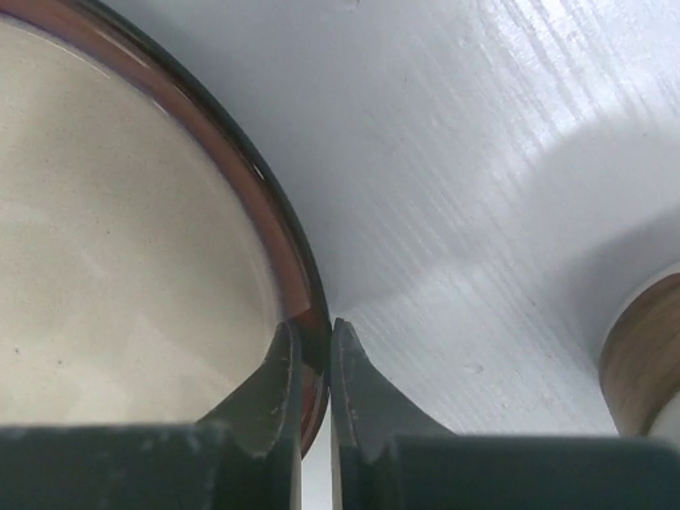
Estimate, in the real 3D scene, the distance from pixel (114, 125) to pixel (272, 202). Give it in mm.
46mm

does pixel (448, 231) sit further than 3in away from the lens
yes

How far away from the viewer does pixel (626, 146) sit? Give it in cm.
12cm

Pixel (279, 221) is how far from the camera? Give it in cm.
14cm

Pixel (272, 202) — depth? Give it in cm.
14cm

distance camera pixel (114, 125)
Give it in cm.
13cm

